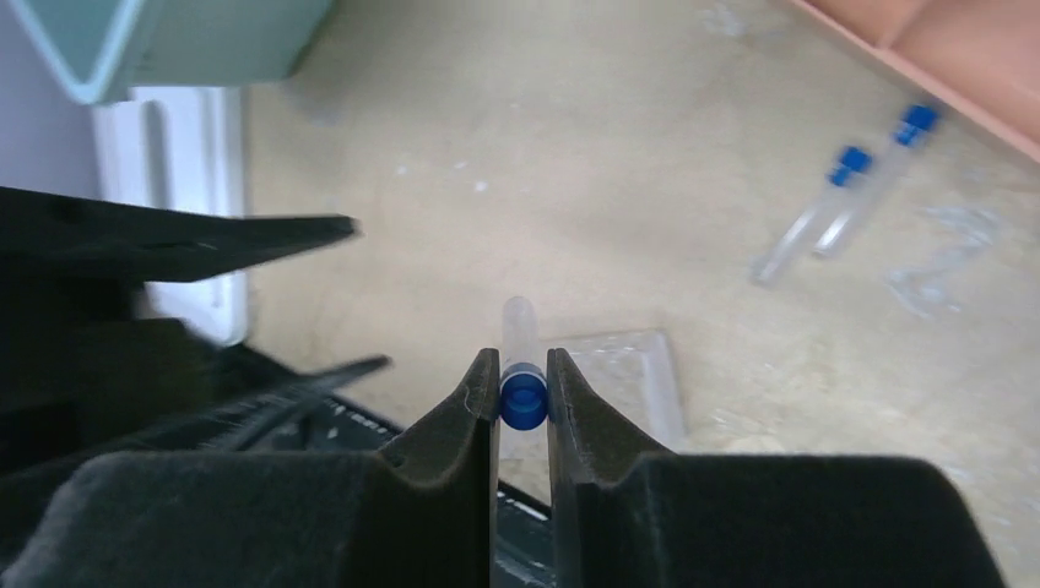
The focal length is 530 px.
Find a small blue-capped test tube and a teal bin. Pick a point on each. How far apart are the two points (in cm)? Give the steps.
Small blue-capped test tube: at (854, 158), depth ≈ 26.5 cm
Teal bin: at (117, 45), depth ≈ 29.2 cm
Offset across the image ≈ 39.8 cm
Depth offset = 29.2 - 26.5 = 2.7 cm
Distance = √(offset across the image² + depth offset²) = √(39.8² + 2.7²) = 39.9 cm
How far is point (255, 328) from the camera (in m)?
0.544
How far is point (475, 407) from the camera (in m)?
0.098
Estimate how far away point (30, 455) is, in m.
0.151
